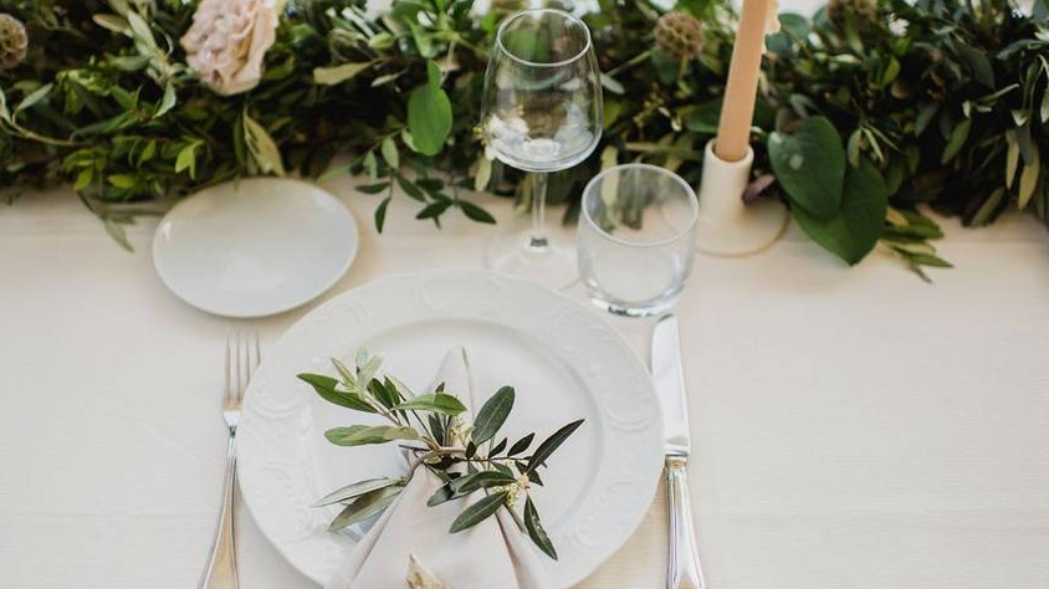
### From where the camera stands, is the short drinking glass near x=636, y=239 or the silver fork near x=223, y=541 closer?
That's the silver fork.

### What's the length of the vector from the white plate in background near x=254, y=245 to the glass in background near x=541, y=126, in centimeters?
roughly 24.0 cm

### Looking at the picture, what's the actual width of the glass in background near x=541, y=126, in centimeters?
Approximately 8.0 cm.

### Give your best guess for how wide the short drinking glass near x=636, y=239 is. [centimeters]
8.3 cm, roughly.

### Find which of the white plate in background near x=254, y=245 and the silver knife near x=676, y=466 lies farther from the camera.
The white plate in background is the farther one.

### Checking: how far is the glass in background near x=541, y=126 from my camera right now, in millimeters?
1034 mm from the camera.

